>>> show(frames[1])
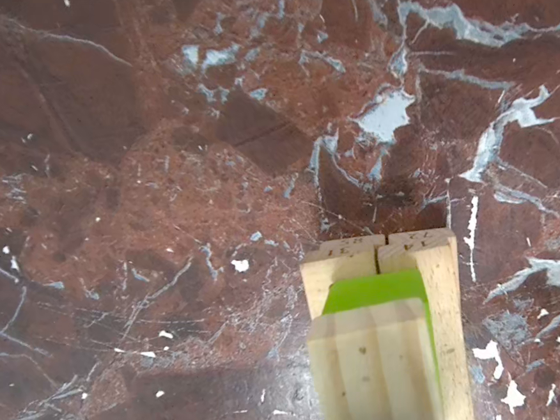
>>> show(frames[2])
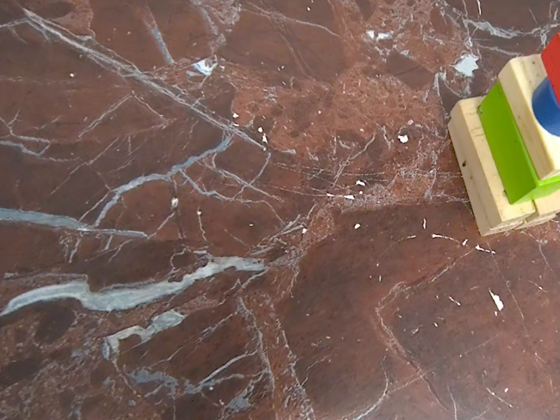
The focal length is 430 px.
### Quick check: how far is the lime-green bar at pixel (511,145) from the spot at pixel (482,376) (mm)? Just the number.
126

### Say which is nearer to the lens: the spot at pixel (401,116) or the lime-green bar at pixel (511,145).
lime-green bar at pixel (511,145)

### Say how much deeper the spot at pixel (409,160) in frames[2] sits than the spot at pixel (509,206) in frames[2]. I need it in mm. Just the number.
39

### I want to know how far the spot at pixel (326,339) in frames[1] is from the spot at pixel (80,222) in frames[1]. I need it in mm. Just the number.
125

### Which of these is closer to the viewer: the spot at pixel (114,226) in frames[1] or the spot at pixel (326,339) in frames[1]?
spot at pixel (326,339) in frames[1]

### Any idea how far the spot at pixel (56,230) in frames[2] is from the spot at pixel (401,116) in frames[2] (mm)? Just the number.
198

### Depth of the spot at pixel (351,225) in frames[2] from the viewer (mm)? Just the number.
252

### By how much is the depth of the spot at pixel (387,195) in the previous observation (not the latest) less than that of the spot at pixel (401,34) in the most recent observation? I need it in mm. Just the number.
133

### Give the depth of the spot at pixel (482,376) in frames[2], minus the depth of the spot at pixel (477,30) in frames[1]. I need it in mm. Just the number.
80

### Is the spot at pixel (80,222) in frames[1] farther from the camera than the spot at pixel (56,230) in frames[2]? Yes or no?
no

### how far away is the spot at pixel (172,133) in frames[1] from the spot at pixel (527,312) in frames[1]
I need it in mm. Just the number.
153

